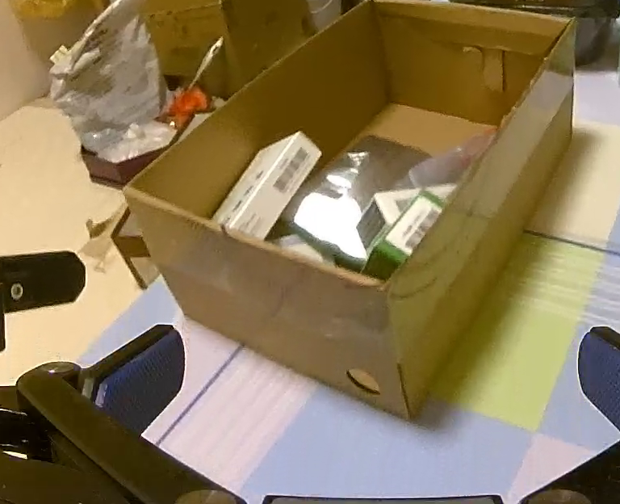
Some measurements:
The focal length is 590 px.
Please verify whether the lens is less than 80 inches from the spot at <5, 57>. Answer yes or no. yes
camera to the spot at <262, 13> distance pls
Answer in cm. 135.1 centimetres
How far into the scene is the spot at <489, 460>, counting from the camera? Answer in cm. 34.1 centimetres
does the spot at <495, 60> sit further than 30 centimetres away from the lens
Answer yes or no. yes
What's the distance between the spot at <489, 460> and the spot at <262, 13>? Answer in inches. 48.9 inches
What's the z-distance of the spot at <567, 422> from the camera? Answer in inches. 13.6 inches
